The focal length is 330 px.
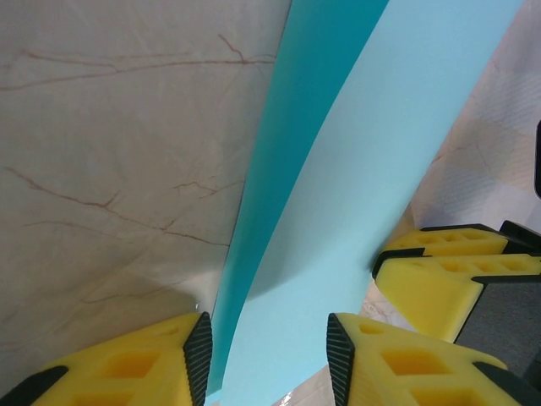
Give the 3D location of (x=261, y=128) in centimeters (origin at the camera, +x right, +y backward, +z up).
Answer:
(-0.1, -7.9, 1.8)

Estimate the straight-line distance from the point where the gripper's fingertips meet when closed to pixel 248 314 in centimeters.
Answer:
1.2

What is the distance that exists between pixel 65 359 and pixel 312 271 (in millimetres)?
78

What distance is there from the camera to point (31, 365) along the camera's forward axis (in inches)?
2.63

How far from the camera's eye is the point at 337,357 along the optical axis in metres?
0.082

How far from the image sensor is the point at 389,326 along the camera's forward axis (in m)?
0.077

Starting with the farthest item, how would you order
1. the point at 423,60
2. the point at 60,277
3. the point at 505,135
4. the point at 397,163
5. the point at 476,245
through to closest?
the point at 505,135 > the point at 476,245 > the point at 397,163 > the point at 423,60 > the point at 60,277

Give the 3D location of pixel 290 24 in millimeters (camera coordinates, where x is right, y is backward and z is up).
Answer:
(5, -71, 39)

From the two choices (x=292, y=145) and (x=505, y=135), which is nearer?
(x=292, y=145)

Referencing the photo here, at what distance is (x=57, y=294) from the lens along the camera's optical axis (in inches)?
2.51

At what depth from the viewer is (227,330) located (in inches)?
4.01

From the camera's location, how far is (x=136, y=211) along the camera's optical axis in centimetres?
6.7

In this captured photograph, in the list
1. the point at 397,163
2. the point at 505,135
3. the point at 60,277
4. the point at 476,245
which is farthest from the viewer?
the point at 505,135

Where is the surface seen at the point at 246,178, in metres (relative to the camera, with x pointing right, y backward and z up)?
(-0.005, -0.083, 0.006)

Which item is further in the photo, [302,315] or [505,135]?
[505,135]

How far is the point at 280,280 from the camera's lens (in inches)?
4.18

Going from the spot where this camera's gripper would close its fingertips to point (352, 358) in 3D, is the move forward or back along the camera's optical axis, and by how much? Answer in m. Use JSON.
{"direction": "back", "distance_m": 0.023}

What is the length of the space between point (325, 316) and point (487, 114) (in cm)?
13.9

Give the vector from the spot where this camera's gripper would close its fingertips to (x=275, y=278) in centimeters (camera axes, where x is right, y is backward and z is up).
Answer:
(0.2, -1.1, 1.2)

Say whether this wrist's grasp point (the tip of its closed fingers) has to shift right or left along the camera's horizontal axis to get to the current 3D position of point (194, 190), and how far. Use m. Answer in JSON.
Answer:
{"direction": "left", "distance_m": 0.017}

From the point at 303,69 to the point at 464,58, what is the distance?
0.085 meters

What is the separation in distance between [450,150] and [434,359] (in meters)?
0.131

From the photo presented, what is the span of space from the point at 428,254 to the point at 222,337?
0.108m

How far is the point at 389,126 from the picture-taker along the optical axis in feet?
0.355

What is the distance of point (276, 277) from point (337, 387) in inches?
1.37

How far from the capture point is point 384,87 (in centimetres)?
9.6

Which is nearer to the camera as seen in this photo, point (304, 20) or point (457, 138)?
point (304, 20)
